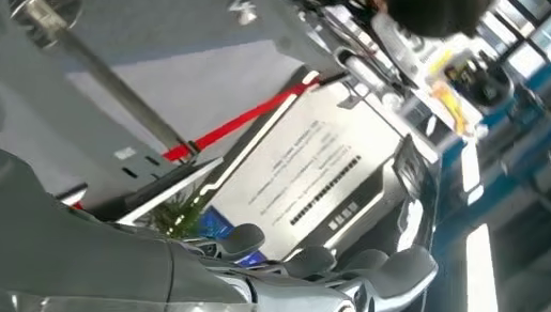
The surface at (136, 13) appears at a camera distance of 2.6 m.
The real-world distance between the surface at (372, 17) and the surface at (73, 161) is approximately 1.2 m.
Weighing the surface at (73, 161) against the surface at (362, 47) for camera distance, the nearer is the surface at (73, 161).
